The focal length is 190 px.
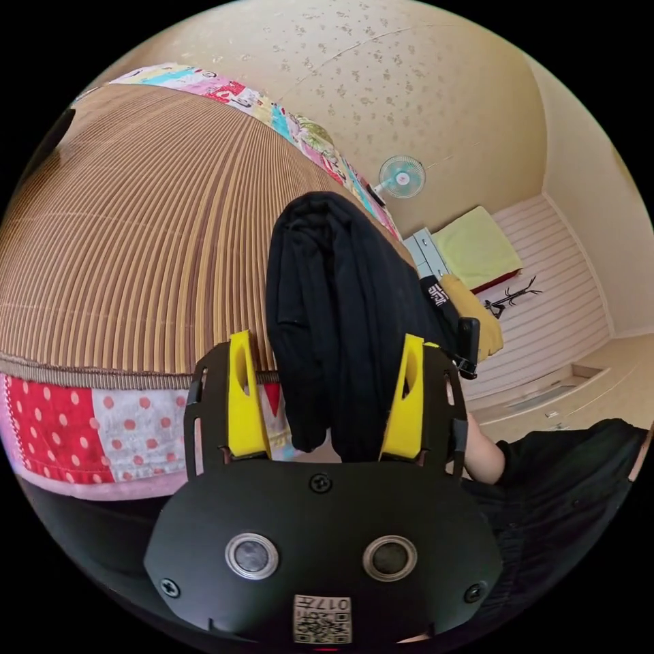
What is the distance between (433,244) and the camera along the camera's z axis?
222.4 centimetres

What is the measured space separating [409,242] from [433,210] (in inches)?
22.91

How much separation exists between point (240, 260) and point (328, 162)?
1.211 meters

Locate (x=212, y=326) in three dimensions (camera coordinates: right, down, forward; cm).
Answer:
(-12.4, -0.9, 18.1)

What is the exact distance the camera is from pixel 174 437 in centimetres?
12.8

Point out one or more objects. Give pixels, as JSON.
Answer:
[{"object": "striped mat", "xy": [136, 238]}]

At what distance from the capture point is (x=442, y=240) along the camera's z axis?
2.268 m

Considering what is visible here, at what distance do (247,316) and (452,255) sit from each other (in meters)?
2.882

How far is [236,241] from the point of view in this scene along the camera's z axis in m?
0.240

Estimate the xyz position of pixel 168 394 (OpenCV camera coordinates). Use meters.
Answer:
(-0.142, 0.052, 0.130)

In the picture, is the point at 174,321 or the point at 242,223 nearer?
the point at 174,321

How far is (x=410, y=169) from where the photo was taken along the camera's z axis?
1.195 meters

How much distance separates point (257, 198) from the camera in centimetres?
30.9

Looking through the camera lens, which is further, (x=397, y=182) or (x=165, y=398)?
(x=397, y=182)

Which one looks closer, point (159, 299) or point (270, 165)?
point (159, 299)

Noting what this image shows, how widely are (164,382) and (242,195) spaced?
0.329m

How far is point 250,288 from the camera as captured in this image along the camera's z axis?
23.6 cm

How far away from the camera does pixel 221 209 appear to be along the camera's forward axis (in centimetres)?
23.3
